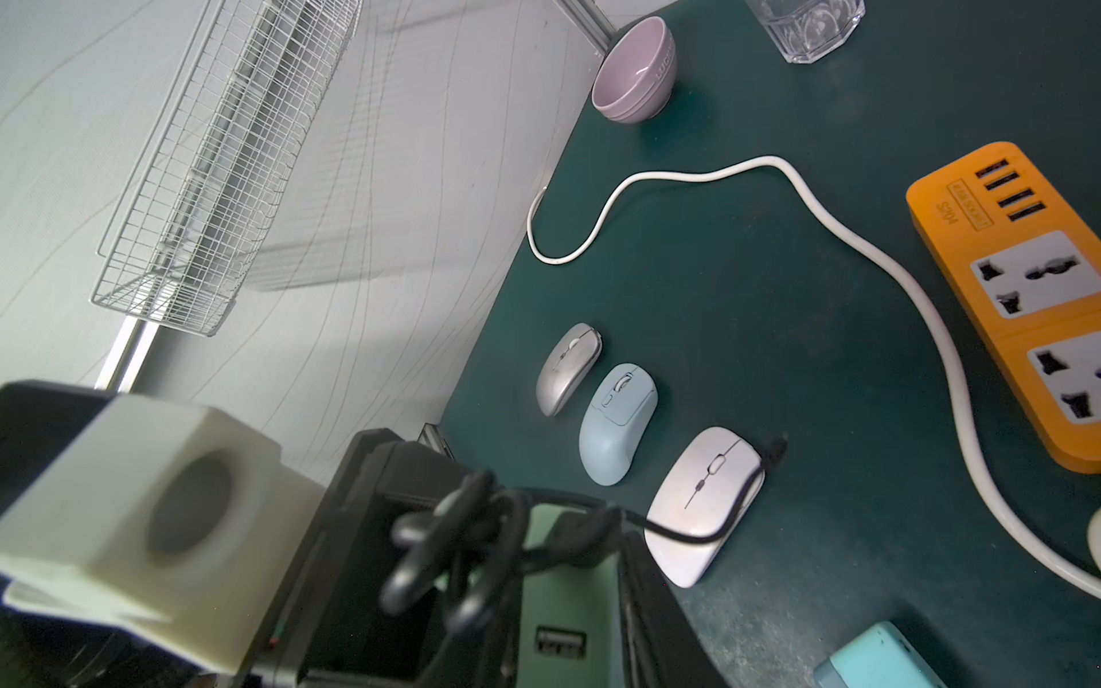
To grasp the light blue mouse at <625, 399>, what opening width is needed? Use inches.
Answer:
Close to 2.1 in.
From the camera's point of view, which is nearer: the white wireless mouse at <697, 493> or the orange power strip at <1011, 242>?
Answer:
I'd say the orange power strip.
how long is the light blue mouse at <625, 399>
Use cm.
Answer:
Best guess, 10.7 cm.
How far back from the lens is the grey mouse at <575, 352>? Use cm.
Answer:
43.9 cm from the camera.
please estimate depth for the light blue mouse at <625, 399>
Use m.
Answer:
The camera is 0.353 m from the light blue mouse at <625, 399>.
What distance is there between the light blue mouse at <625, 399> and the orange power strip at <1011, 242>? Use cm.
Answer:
Roughly 25.3 cm in a straight line.
